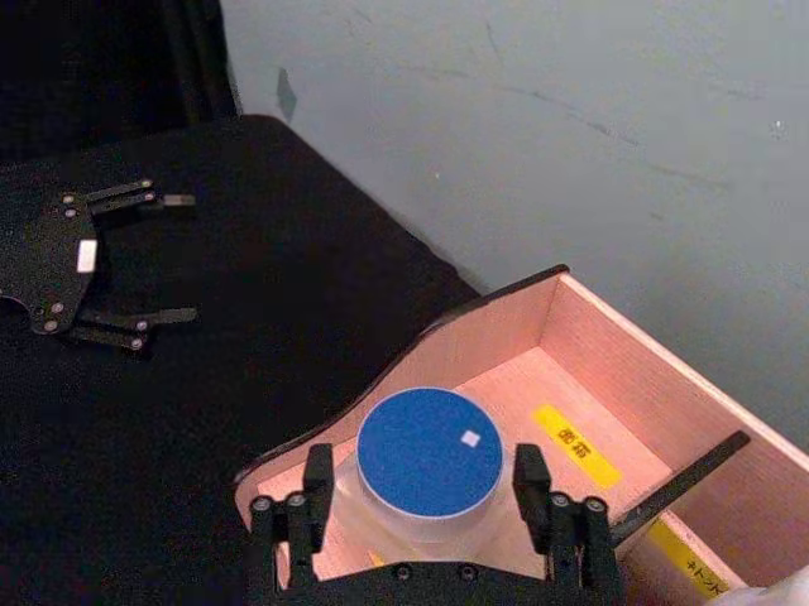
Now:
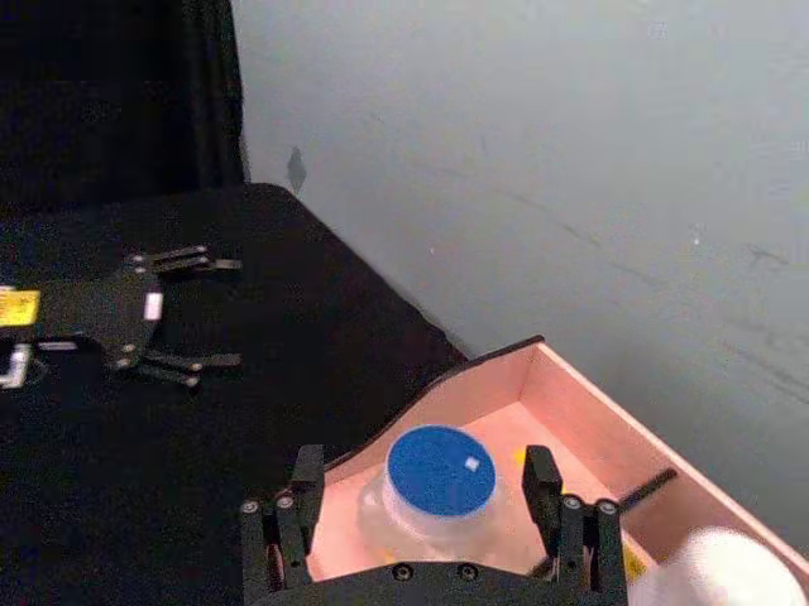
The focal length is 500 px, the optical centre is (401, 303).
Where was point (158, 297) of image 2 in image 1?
[93, 244]
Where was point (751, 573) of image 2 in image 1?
out of view
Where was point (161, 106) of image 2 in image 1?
[131, 32]
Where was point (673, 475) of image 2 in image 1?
[744, 440]
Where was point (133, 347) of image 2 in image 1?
[62, 307]
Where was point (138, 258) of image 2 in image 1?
[68, 199]
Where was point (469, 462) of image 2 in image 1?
[467, 437]
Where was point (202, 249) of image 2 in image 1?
[148, 183]
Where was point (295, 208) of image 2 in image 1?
[287, 138]
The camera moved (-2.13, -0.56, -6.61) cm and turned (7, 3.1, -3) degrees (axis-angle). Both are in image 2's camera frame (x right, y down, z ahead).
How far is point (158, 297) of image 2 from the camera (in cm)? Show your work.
Same point in image 1: (93, 244)
Lens distortion: small
Corrected for the turn = (93, 244) rotated by (-7, -3.1, 3) degrees = (59, 287)
Parallax in x = 59 - 158 = -99 px
Pixels from centre = 59 - 401 = -342 px
Depth = (focal length * move right - pixels from centre * move ahead) / parallax = (500 * (-2.13) - (-342) * (-6.61)) / (-99) = (-1065 - 2260.62) / (-99) = -3325.62 / (-99) = 33.6 cm
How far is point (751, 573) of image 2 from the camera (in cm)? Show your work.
Same point in image 1: out of view, so can't triangulate
Depth ≈ 15.4 cm
